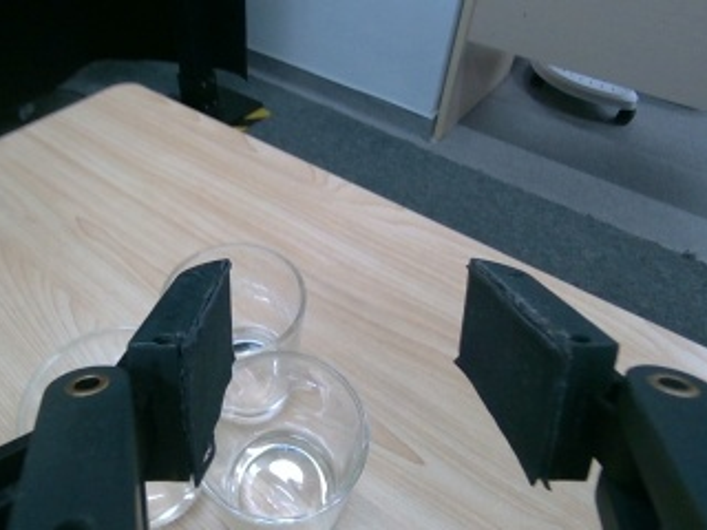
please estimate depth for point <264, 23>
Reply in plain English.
Looks like 1661 millimeters.
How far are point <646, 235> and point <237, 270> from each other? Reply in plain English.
roughly 1370 millimeters
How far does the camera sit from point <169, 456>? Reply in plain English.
It's about 70 millimeters away.
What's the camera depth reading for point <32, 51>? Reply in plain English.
Somewhere near 1325 millimeters.
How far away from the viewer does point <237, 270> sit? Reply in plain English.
About 257 millimeters from the camera.
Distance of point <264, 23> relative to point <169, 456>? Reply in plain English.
The distance is about 1841 millimeters.
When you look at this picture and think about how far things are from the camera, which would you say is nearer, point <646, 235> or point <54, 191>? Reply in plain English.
That's point <54, 191>.
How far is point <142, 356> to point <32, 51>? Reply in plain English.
It's about 1687 millimeters.
